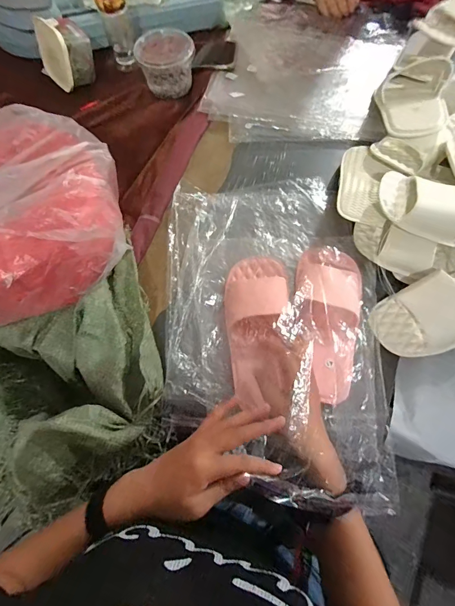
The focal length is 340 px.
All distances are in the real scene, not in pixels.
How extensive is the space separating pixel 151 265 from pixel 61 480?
1.057ft

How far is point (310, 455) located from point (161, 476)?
152 millimetres

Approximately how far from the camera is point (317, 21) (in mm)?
734

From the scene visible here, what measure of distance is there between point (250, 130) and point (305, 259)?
0.962 ft

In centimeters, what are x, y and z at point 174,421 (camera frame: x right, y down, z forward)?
(-7.2, 16.3, 45.8)

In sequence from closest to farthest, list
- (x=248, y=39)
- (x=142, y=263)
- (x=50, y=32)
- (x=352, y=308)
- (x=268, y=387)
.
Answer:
(x=268, y=387)
(x=352, y=308)
(x=142, y=263)
(x=50, y=32)
(x=248, y=39)

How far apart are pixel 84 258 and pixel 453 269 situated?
546mm

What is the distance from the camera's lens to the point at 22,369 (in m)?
0.588

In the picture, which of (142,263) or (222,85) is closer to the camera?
(142,263)

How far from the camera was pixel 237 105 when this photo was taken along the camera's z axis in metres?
0.648

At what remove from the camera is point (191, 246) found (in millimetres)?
540

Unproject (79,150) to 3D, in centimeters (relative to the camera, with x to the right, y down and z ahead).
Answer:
(-20.6, -21.1, 46.4)

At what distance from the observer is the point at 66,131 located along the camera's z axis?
1.584 ft

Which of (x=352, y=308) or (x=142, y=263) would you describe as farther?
(x=142, y=263)

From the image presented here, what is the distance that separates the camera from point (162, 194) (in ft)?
1.934

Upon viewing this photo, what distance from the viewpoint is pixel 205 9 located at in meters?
0.740

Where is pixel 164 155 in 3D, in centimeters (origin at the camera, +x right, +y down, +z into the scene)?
(-11.7, -27.5, 62.2)

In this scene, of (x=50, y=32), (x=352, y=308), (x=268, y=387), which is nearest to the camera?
(x=268, y=387)

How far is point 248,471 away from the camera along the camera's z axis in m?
0.319

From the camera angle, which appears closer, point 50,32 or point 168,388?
point 168,388

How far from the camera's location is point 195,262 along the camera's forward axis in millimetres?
528

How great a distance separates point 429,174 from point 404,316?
10.37 inches

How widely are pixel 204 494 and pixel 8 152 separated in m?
0.497
